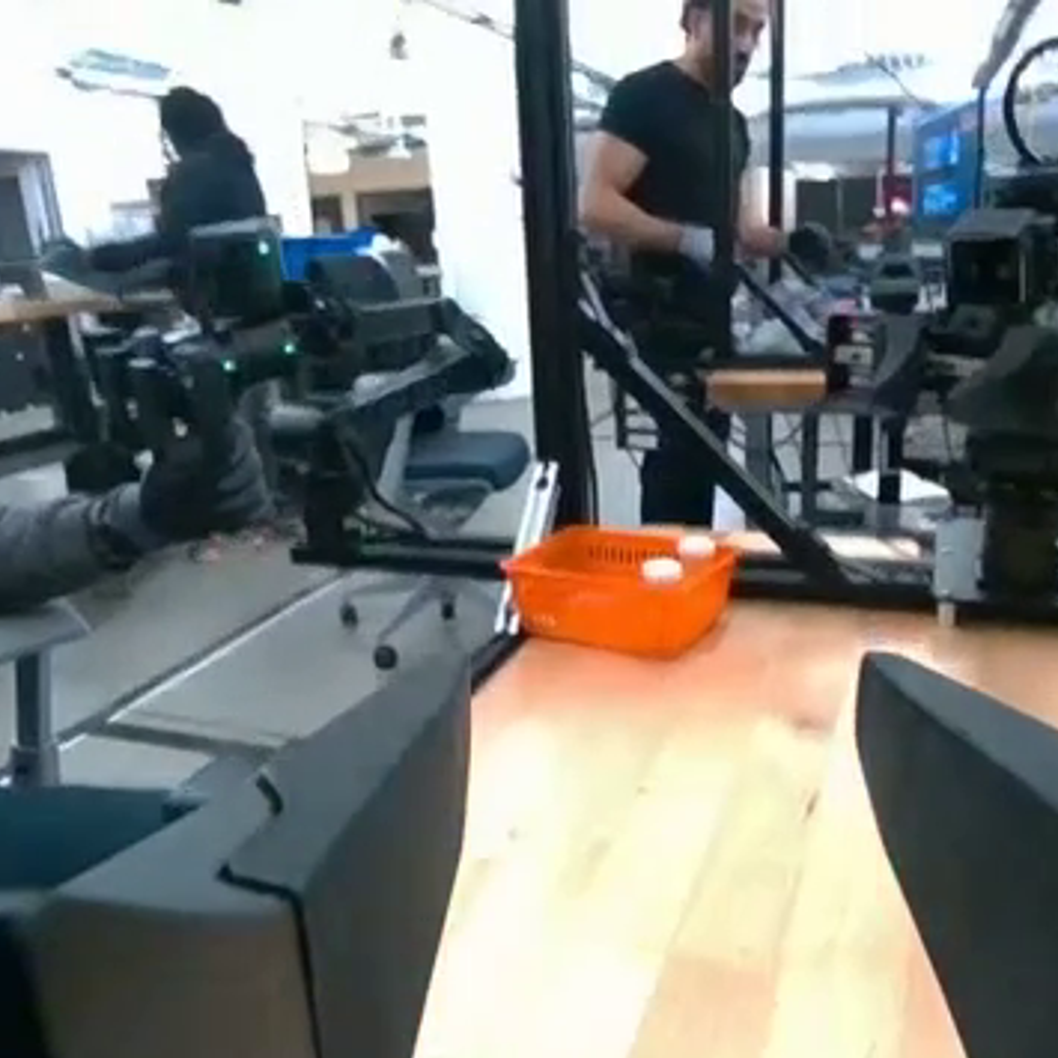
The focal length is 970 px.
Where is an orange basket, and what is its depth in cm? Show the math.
Position in the image: (585, 597)
Edge pixels: (504, 566), (721, 607)
Size in pixels = sqrt((721 - 504)^2 + (607 - 566)^2) = 221 px
Actual size ≈ 16.0 cm
Distance = focal length * actual size / size in pixels = 970 * 16.0 / 221 = 70.2 cm
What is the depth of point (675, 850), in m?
0.453
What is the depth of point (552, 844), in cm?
45.8
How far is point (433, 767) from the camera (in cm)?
8.5
